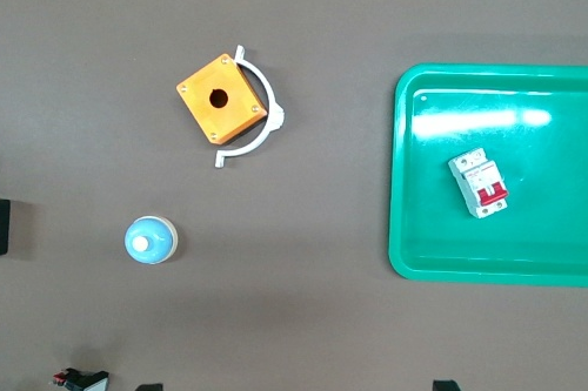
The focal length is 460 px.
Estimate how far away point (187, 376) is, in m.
0.630
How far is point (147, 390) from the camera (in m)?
0.142
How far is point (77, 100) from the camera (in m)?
0.589
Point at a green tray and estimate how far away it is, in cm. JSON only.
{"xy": [578, 137], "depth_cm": 56.2}
